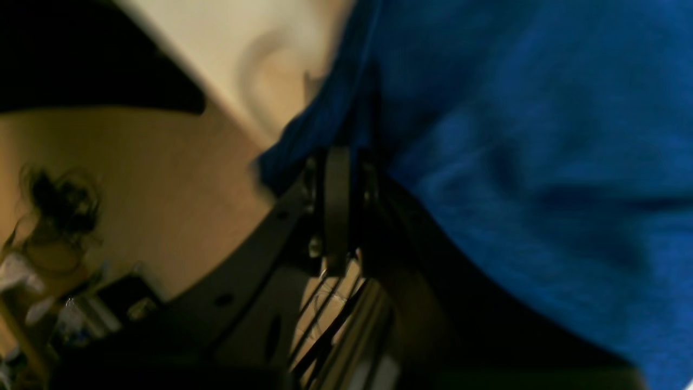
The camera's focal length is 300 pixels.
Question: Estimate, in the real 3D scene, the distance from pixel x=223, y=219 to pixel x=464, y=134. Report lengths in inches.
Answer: 49.2 inches

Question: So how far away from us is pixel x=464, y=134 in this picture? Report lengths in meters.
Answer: 0.115 meters

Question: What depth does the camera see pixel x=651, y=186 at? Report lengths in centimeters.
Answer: 11.4 centimeters

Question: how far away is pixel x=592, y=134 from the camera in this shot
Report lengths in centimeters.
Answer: 10.8 centimeters

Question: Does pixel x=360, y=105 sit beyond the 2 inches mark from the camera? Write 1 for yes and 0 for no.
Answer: 1

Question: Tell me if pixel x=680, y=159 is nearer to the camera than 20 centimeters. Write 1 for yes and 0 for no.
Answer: 1

